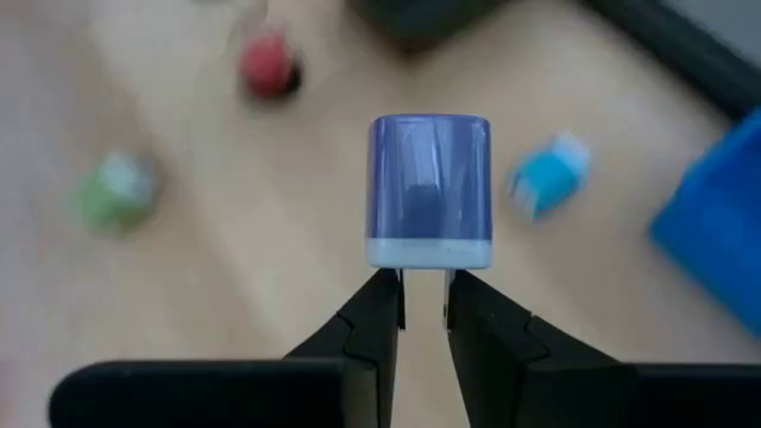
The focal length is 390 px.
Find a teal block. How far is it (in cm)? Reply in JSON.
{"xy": [551, 175], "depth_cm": 20.4}
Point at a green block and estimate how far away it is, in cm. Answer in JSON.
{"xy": [113, 188], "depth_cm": 21.2}
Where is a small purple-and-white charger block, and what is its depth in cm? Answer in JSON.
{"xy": [429, 189], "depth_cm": 8.2}
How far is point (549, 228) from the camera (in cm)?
22.4
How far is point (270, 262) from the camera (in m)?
0.224
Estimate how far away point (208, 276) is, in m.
0.223
